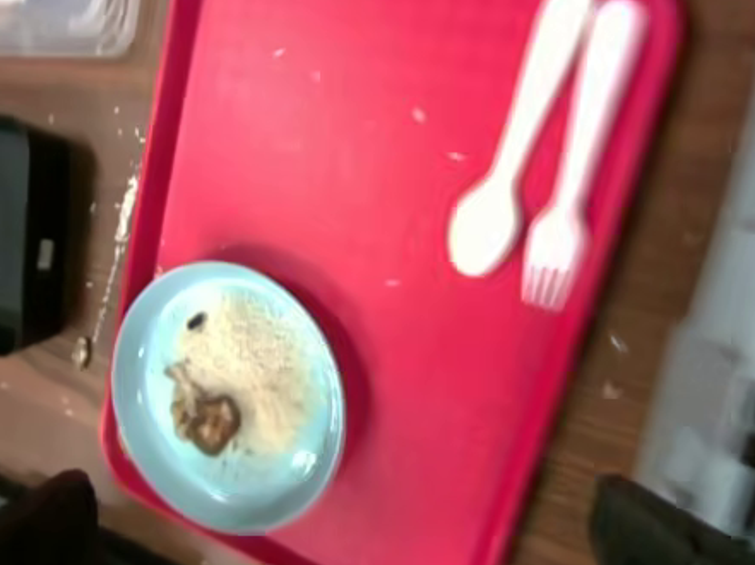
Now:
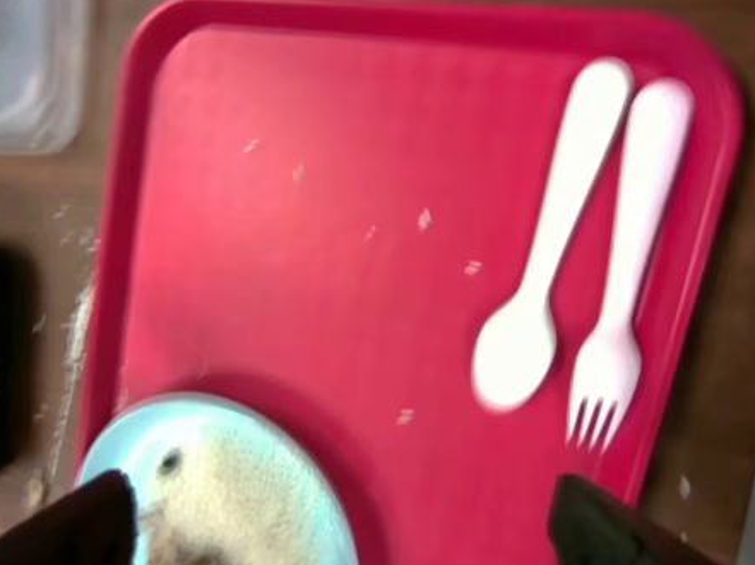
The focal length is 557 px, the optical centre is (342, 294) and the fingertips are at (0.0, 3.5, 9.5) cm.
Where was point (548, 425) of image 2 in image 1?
[507, 290]
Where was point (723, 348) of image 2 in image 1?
[654, 225]
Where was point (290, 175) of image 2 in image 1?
[309, 77]
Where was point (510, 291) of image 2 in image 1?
[484, 176]
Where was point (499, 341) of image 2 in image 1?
[472, 218]
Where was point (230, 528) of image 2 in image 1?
[242, 373]
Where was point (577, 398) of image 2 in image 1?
[532, 266]
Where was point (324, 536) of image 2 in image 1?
[319, 382]
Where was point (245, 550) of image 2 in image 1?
[254, 391]
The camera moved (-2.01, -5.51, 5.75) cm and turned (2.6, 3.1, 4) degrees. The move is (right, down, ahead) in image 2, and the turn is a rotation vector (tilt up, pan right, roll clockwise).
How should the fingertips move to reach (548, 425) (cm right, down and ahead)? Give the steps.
Match in image 1: (507, 290)
Lens distortion: small
Without the rotation = (507, 290) rotated by (-2.6, -3.1, -4) degrees = (475, 305)
Disparity in y = 305 - 425 = -120 px
Pixels from centre = 305 - 294 = 11 px
Depth = (focal length * move down - pixels from centre * move ahead) / disparity = (557 * (-5.51) - 11 * 5.75) / (-120) = (-3069.07 - 63.25) / (-120) = -3132.32 / (-120) = 26.1 cm
Right of the camera = (x - centre x) * depth / focal length = (548 - 342) * 26.1 / 557 = 9.7 cm
Down from the camera = (y - centre y) * depth / focal length = (425 - 294) * 26.1 / 557 = 6.1 cm
Offset = (right, down, depth) - fingertips = (9.7, 6.1, 26.1) - (0.0, 3.5, 9.5) = (9.7, 2.6, 16.6) cm
Between the fingers? no
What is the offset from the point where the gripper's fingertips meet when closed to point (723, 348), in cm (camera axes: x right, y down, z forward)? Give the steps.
Match in image 1: (654, 225)
Lens distortion: small
Without the rotation = (654, 225) rotated by (-2.6, -3.1, -4) degrees = (610, 232)
Disparity in y = 232 - 348 = -116 px
Pixels from centre = 232 - 294 = -62 px
Depth = (focal length * move down - pixels from centre * move ahead) / disparity = (557 * (-5.51) - (-62) * 5.75) / (-116) = (-3069.07 - (-356.5)) / (-116) = -2712.57 / (-116) = 23.4 cm
Right of the camera: about 16.2 cm
Down from the camera: about 2.3 cm
Offset = (right, down, depth) - fingertips = (16.2, 2.3, 23.4) - (0.0, 3.5, 9.5) = (16.2, -1.2, 13.9) cm
Between the fingers? no
